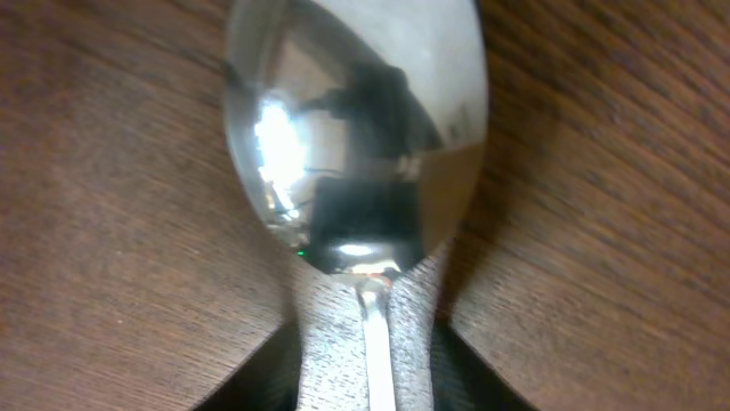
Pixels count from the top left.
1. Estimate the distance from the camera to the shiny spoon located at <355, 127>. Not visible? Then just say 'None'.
5.5 cm
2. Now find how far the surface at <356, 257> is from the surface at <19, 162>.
7.3 cm
